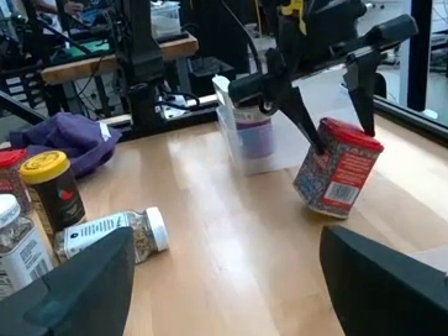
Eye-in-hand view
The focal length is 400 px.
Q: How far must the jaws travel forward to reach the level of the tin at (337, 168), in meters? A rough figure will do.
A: About 0.28 m, forward only.
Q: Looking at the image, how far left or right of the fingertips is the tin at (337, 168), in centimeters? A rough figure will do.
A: 13 cm right, more or less.
